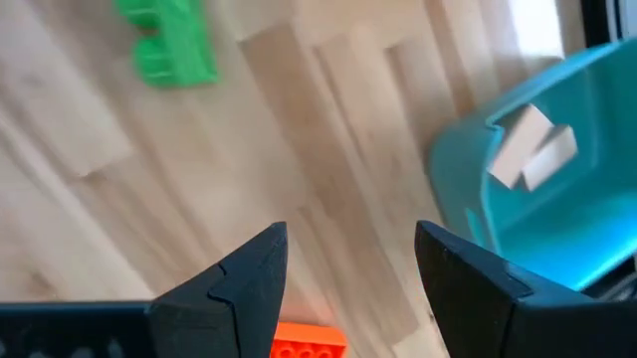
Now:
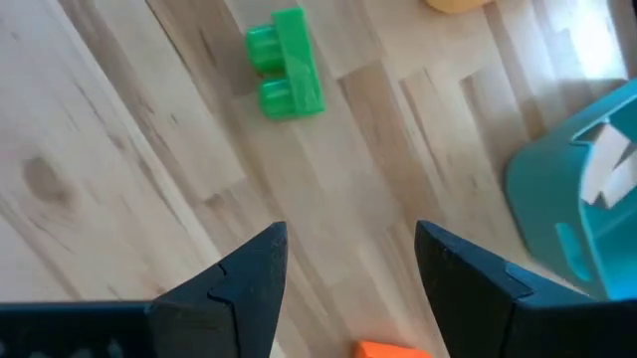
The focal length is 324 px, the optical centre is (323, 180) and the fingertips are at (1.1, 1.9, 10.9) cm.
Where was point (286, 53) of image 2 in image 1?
[161, 7]
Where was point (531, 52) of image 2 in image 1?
[465, 22]
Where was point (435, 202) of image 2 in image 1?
[353, 182]
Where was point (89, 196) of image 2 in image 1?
out of view
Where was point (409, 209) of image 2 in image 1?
[324, 188]
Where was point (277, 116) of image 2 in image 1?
[157, 83]
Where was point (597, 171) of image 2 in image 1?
[515, 154]
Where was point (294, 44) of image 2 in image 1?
out of view
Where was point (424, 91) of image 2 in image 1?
[343, 60]
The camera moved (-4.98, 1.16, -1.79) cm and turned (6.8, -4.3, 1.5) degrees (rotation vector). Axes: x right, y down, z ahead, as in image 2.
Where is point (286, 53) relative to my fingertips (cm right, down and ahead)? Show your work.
Same point in image 1: (161, 7)
Lens distortion: small
Corrected for the turn = (161, 7) rotated by (-6.8, 4.3, -1.5) degrees = (194, 62)
Shift in x = 194 - 286 = -92 px
Pixels from centre = 194 - 323 = -129 px
Depth = (focal length * move right - pixels from centre * move ahead) / shift = (324 * (-4.98) - (-129) * (-1.79)) / (-92) = (-1613.52 - 230.91) / (-92) = -1844.43 / (-92) = 20.0 cm
Right of the camera = (x - centre x) * depth / focal length = (286 - 323) * 20.0 / 324 = -2.3 cm
Down from the camera = (y - centre y) * depth / focal length = (53 - 180) * 20.0 / 324 = -7.8 cm
From the fingertips = (right, down, depth) - fingertips = (-2.3, -7.8, 20.0) - (1.1, 1.9, 10.9) = (-3.4, -9.7, 9.1) cm
Between the fingers? no
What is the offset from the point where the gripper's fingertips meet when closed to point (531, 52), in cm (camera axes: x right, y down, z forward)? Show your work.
Same point in image 1: (465, 22)
Lens distortion: small
Corrected for the turn = (465, 22) rotated by (-6.8, 4.3, -1.5) degrees = (483, 59)
Shift in x = 483 - 531 = -48 px
Pixels from centre = 483 - 323 = 160 px
Depth = (focal length * move right - pixels from centre * move ahead) / shift = (324 * (-4.98) - 160 * (-1.79)) / (-48) = (-1613.52 - (-286.4)) / (-48) = -1327.12 / (-48) = 27.6 cm
Right of the camera: about 18.0 cm
Down from the camera: about -11.0 cm
From the fingertips = (right, down, depth) - fingertips = (18.0, -11.0, 27.6) - (1.1, 1.9, 10.9) = (16.9, -12.9, 16.7) cm
Between the fingers? no
